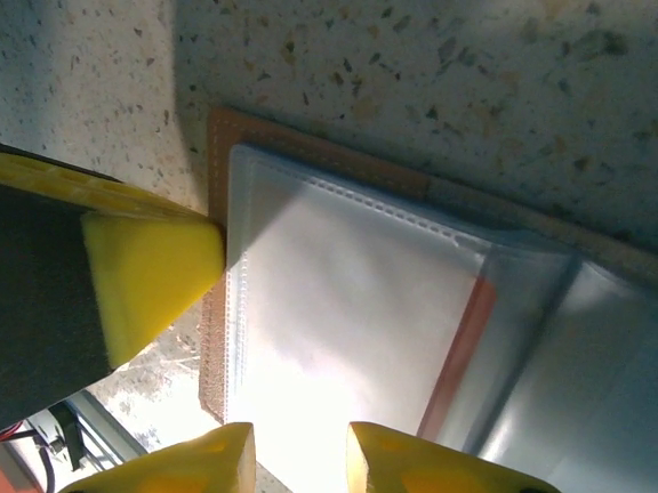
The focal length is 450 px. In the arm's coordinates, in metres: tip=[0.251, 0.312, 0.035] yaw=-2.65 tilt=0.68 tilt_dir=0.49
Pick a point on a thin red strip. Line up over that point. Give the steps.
Thin red strip: at (455, 357)
Where the gripper would land: (344, 401)
Offset right in the image ≈ 0.023 m
Offset up in the image ≈ 0.023 m
Image right, in the arm's axes = (cos(yaw), sin(yaw)) = (cos(-2.65), sin(-2.65)) = (-0.882, -0.472)
Image up, in the arm's axes = (-sin(yaw), cos(yaw)) = (0.472, -0.882)
Move = offset right × image right + offset up × image up = 0.023 × (-0.882, -0.472) + 0.023 × (0.472, -0.882) = (-0.009, -0.031) m
Goal = tip + move = (0.251, 0.312) + (-0.009, -0.031) = (0.242, 0.281) m
Distance to move = √((-0.009)² + (-0.031)²) = 0.032 m
Already lined up (within 0.02 m)? 0.032 ≥ 0.02, so no
